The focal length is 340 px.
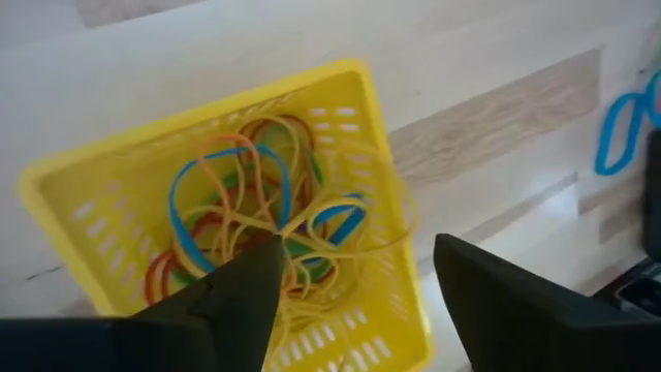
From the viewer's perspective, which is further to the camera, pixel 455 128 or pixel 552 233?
pixel 552 233

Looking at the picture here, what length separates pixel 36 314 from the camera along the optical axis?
0.490 ft

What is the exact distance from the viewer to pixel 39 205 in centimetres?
9.2

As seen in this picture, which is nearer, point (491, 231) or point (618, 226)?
point (491, 231)

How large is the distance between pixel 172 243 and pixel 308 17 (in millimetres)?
123

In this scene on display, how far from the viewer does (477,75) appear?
20.8 cm

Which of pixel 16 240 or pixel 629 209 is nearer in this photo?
pixel 16 240

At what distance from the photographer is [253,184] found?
158 mm

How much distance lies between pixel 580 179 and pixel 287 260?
0.842 ft

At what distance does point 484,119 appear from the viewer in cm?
21.9

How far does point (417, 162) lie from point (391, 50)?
2.66 inches

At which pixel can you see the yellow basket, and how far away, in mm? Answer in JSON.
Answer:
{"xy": [62, 217], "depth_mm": 98}

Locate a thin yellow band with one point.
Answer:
(356, 233)

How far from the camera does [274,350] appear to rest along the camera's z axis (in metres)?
0.19

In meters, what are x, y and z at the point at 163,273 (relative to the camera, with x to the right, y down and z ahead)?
(-0.072, 0.036, 0.142)

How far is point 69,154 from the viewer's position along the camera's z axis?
3.67 inches

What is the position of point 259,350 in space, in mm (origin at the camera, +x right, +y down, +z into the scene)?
(-18, 39, 81)

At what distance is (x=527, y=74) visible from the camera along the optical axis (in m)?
0.22

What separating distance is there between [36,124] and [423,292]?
23.4 cm
